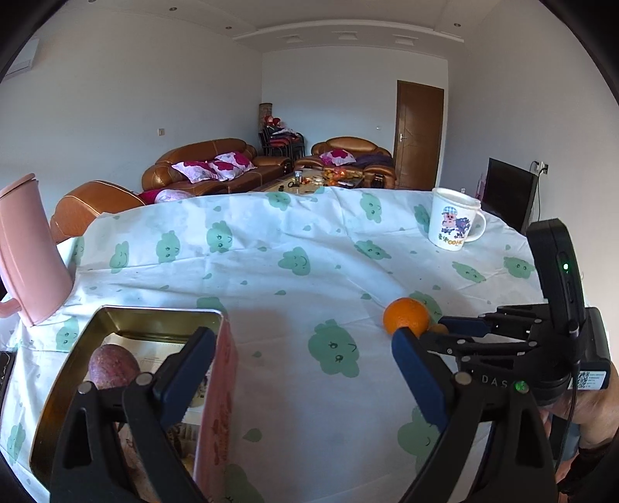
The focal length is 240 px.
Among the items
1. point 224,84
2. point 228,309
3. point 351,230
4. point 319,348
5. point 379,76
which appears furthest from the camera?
point 379,76

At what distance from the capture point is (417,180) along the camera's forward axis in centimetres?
383.0

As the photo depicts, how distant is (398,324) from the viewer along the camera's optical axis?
0.20 metres

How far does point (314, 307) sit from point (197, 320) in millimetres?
126

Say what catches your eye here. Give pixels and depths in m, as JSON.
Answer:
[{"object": "open pink rectangular biscuit tin", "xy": [217, 387], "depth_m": 0.133}]

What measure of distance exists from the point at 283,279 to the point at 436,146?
4517 mm

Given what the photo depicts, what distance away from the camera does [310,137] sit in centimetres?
404.3

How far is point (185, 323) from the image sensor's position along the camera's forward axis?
0.626 feet

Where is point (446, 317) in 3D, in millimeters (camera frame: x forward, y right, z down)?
(201, 143, 53)

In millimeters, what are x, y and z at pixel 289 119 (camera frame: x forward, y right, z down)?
(3970, -266, -2813)

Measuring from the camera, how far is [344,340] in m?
0.22

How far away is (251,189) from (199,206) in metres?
2.38

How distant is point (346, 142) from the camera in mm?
3569

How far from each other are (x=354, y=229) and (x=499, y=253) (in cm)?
29.2

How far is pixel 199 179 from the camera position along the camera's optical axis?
6.939 feet

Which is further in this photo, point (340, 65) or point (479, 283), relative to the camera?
point (340, 65)

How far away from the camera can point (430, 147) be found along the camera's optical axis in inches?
135.99

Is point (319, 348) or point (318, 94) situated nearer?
point (319, 348)
